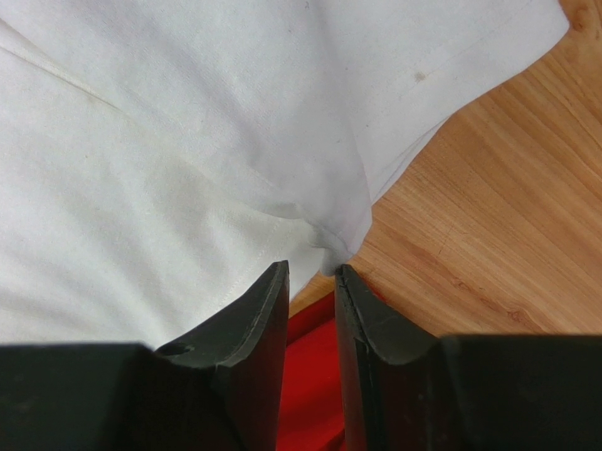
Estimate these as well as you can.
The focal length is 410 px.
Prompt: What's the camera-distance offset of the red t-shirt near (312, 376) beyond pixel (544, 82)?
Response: 0.06 meters

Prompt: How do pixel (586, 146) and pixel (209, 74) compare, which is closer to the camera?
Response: pixel (209, 74)

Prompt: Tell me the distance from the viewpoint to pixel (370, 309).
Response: 0.10 meters

